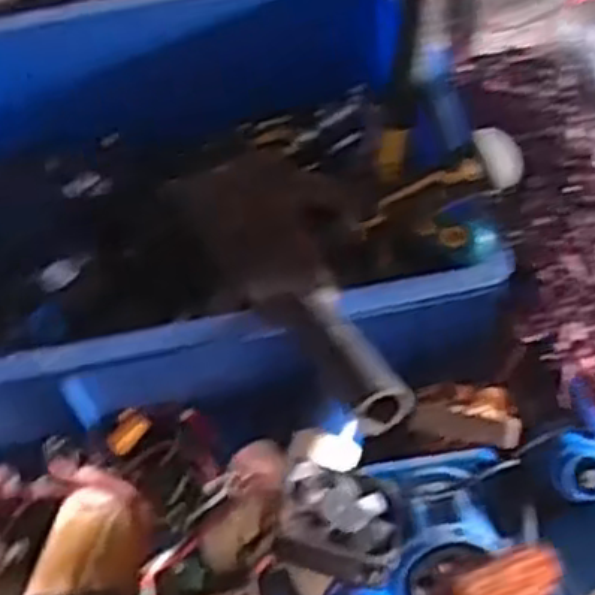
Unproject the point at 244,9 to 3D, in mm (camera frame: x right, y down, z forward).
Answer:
(-52, -282, 945)

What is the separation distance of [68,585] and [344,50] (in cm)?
55.1

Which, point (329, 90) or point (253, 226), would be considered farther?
point (329, 90)

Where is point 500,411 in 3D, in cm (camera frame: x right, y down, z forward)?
(15.5, 8.7, 74.9)

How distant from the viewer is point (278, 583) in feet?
2.25

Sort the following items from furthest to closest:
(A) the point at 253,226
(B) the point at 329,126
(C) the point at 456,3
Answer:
1. (C) the point at 456,3
2. (B) the point at 329,126
3. (A) the point at 253,226

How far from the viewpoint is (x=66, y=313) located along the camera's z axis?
882 millimetres

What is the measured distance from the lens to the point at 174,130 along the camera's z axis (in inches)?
38.63

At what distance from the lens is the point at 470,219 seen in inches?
27.47

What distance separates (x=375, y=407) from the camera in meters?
0.58

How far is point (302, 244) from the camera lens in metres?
0.77

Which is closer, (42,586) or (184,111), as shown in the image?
(42,586)

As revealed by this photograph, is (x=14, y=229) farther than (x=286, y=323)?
Yes

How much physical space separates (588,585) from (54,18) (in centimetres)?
67.8

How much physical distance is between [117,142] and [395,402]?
1.668 ft

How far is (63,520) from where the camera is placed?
70.9cm

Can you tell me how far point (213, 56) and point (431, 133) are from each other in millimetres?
288

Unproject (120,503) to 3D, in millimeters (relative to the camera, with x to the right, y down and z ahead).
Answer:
(-130, 151, 726)

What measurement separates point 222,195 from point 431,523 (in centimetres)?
32.7

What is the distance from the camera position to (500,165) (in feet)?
2.08

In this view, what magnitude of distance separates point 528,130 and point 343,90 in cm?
27.9

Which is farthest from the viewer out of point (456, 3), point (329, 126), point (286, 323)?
point (456, 3)

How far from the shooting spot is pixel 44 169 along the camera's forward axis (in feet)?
3.12
